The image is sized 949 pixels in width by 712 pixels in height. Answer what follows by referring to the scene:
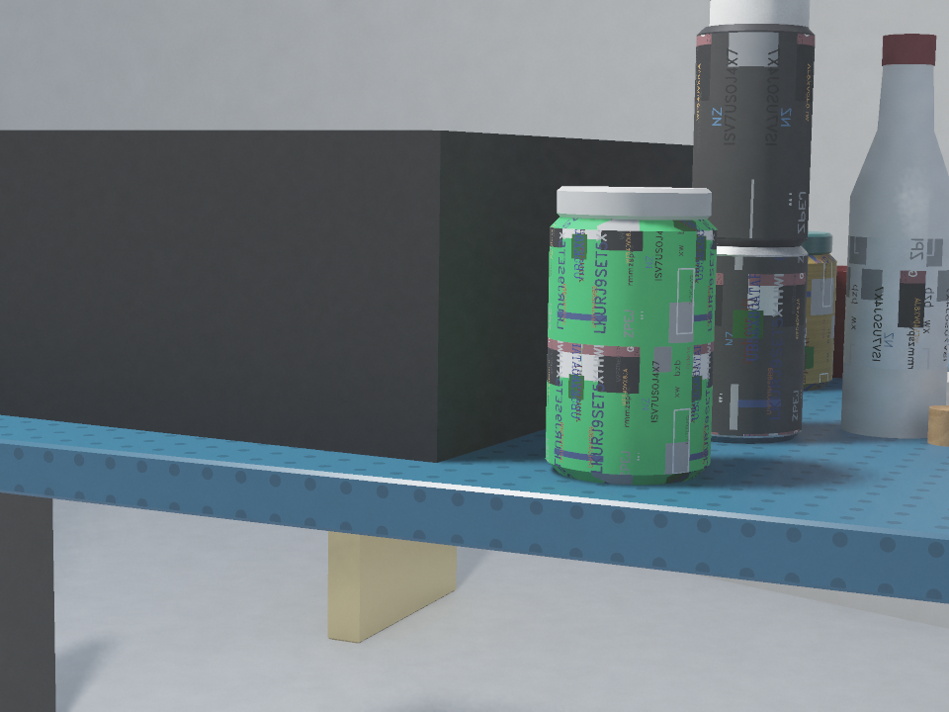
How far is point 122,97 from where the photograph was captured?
514.1 cm

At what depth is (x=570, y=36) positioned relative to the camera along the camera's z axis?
391.6cm

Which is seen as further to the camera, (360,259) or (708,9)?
(708,9)

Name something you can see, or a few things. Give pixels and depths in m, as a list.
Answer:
- jar (631,334): 0.767 m

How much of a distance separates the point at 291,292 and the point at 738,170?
254 mm

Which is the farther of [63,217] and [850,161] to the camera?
[850,161]

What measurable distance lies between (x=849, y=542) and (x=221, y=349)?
367 millimetres

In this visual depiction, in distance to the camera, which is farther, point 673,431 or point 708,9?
point 708,9

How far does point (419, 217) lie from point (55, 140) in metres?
0.245

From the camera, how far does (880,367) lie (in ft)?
3.052

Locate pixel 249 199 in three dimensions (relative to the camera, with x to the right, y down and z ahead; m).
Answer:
(-0.121, -0.085, 0.871)

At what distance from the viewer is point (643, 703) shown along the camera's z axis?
286.5 cm

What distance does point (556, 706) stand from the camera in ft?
9.326

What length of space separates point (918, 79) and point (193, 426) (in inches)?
18.00

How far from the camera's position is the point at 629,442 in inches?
30.42

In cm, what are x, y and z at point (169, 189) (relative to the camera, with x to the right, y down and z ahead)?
(-16.9, -9.3, 89.6)

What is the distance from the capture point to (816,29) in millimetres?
3470

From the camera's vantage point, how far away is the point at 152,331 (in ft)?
2.988
